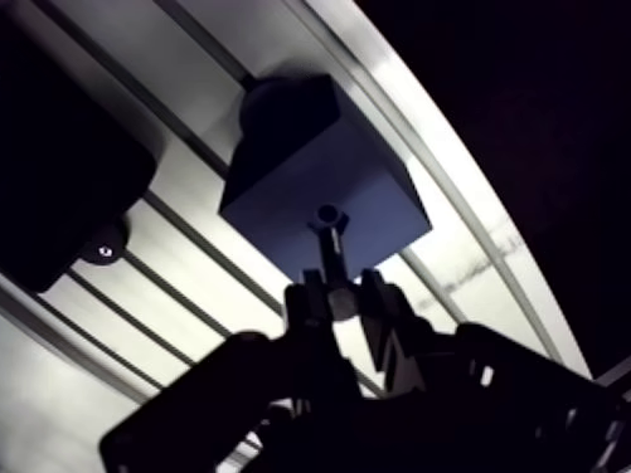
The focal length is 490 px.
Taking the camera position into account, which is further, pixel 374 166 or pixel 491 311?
pixel 491 311

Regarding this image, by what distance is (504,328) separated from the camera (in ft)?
1.233

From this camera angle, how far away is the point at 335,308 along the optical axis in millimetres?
183

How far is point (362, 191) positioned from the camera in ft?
0.723

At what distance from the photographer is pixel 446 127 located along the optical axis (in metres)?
0.277

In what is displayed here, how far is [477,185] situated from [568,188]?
4.010 feet

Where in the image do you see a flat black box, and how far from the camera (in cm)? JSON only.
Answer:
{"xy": [1, 144], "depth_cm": 26.0}

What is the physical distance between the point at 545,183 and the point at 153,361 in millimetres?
1260

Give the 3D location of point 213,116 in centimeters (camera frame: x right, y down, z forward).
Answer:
(-5.8, -7.0, 26.9)

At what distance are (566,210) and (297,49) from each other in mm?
1367

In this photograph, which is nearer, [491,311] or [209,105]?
[209,105]

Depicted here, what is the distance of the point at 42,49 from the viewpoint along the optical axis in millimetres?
237

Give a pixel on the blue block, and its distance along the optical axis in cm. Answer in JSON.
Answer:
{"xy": [319, 157], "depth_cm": 21.0}

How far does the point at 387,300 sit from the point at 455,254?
0.629 ft

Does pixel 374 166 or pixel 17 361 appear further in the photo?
pixel 17 361

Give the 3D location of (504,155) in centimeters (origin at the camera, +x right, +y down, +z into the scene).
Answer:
(52.6, -22.2, 125.3)

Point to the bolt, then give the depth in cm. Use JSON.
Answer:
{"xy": [331, 252], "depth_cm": 19.3}

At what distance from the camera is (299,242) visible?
0.234 meters

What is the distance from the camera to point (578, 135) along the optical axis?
122.0 centimetres

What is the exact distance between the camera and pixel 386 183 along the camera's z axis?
0.218m
